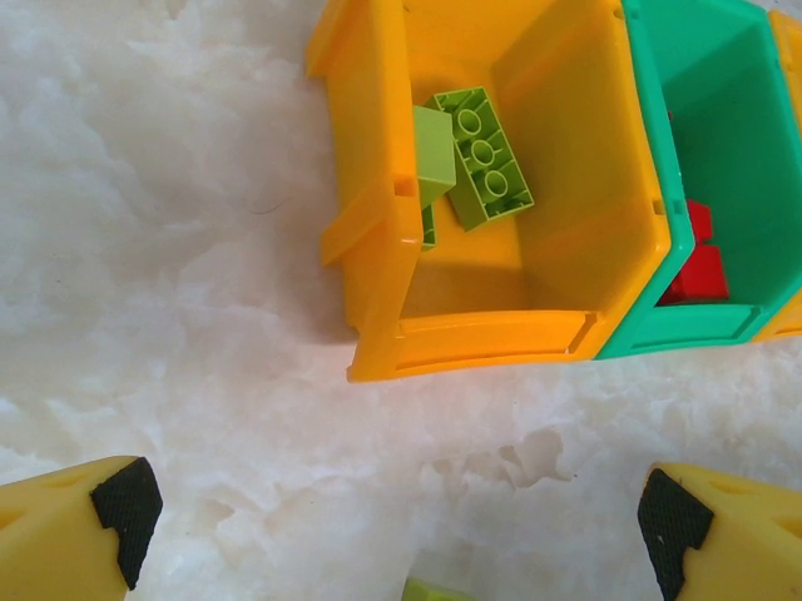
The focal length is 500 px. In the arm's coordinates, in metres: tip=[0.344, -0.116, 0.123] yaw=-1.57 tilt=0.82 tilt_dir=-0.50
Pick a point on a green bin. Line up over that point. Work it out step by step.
Green bin: pixel (732, 150)
Where the gripper would land: (265, 454)
Gap right in the image ≈ 0.233 m
Gap up in the image ≈ 0.161 m
Image right, in the arm's axes = (cos(yaw), sin(yaw)) = (cos(-1.57), sin(-1.57)) = (0.001, -1.000)
Image up, in the arm's axes = (-sin(yaw), cos(yaw)) = (1.000, 0.001)
Move = gap right · image right + gap up · image up = 0.233 · (0.001, -1.000) + 0.161 · (1.000, 0.001) = (0.161, -0.233) m
Goal = tip + move = (0.344, -0.116) + (0.161, -0.233) = (0.505, -0.349) m
Distance to move = √(0.161² + (-0.233)²) = 0.283 m
Lined up before the move (within 0.02 m)? 0.283 ≥ 0.02, so no
